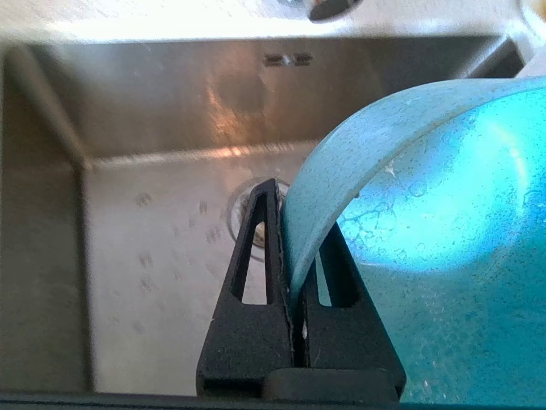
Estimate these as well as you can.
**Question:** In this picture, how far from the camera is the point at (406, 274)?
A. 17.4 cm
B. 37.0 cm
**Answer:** A. 17.4 cm

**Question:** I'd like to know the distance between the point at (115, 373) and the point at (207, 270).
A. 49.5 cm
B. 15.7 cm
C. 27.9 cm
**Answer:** B. 15.7 cm

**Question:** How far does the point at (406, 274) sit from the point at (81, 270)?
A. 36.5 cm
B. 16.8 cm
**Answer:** A. 36.5 cm

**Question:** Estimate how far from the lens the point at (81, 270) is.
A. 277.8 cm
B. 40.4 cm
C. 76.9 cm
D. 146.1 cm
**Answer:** B. 40.4 cm

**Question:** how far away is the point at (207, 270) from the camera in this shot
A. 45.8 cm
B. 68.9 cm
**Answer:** A. 45.8 cm

